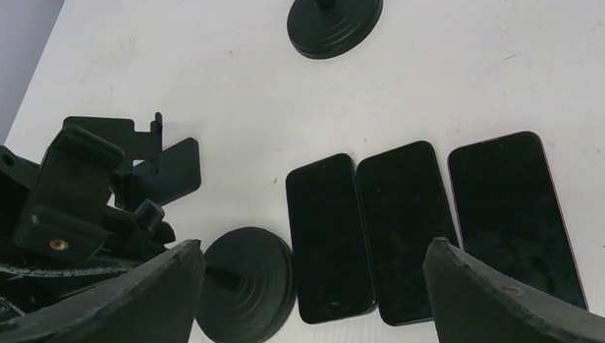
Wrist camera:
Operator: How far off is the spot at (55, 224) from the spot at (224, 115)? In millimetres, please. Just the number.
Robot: 305
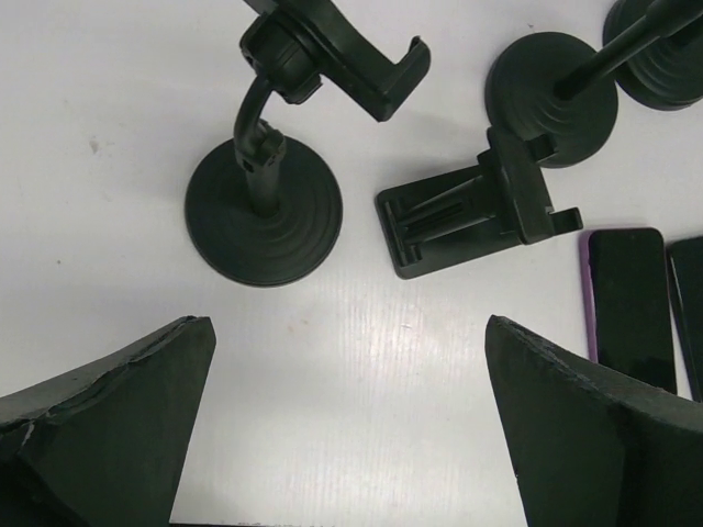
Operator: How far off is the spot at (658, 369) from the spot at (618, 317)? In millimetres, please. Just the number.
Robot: 54
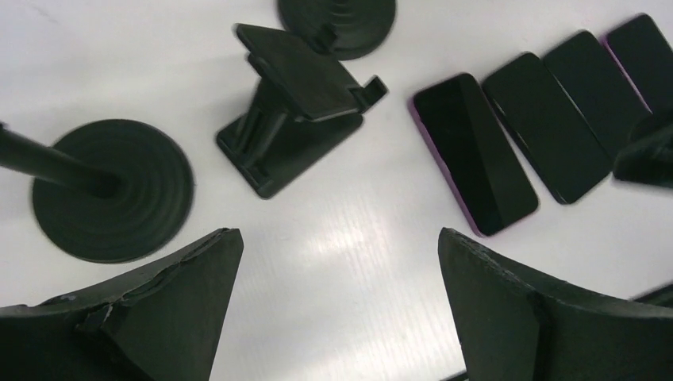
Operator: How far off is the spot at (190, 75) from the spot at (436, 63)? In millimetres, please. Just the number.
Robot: 227
